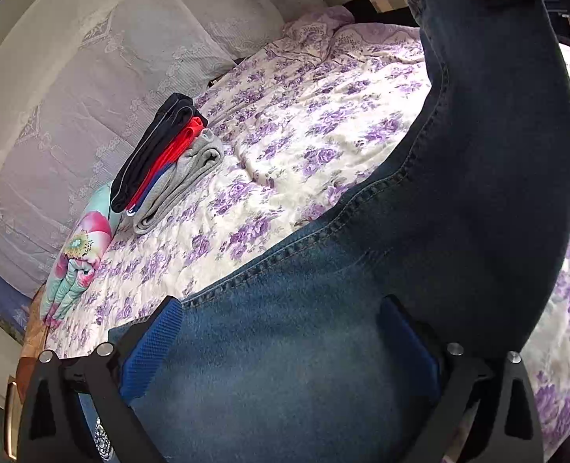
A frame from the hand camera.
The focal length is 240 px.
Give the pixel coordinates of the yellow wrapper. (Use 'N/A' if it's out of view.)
N/A

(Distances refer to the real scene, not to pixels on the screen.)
How far is pixel (128, 80) located from pixel (217, 273)? No need to be exact. Say it as you would aloud.
Seventy-nine centimetres.

What depth would a depth sensor at the camera report for pixel (152, 60)? No need to be exact. Say it as you would aloud.
Fifty-five centimetres.

Give the pixel coordinates of a floral bedspread. (Use 'N/A' if it's out of view.)
(302, 103)

